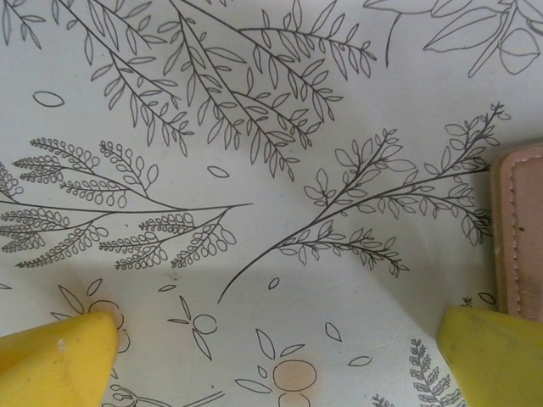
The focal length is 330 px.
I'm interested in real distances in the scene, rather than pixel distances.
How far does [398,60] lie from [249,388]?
0.099 m

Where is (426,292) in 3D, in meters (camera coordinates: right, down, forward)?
(0.041, 0.024, 0.090)

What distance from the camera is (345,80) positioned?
0.080 metres

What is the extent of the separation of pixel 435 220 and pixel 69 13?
105mm

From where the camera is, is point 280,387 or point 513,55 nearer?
point 513,55

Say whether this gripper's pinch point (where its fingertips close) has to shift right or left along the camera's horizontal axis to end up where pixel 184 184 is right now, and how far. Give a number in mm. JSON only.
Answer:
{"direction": "left", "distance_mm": 25}

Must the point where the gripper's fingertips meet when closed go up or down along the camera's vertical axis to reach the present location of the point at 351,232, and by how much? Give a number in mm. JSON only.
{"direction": "up", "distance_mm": 27}

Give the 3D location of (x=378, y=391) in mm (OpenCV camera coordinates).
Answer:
(31, 55, 96)

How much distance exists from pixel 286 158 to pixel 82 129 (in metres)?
0.054

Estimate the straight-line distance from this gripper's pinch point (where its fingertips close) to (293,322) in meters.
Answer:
0.004

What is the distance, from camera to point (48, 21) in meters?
0.081

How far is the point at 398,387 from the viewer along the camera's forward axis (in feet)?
0.315

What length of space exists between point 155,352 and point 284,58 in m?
0.089

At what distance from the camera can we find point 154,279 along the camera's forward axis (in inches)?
3.65

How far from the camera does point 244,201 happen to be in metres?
0.087

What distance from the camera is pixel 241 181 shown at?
86 millimetres

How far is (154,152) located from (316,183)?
43 millimetres

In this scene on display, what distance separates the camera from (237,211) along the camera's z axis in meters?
0.088

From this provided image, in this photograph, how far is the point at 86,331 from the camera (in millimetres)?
81

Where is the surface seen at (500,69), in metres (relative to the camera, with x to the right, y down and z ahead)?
(0.054, -0.032, 0.078)

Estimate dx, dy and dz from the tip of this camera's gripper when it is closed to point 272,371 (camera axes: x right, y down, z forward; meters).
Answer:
(-0.002, 0.015, 0.003)

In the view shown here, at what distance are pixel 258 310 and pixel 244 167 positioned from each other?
0.040m

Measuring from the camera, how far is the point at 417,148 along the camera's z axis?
3.24 inches
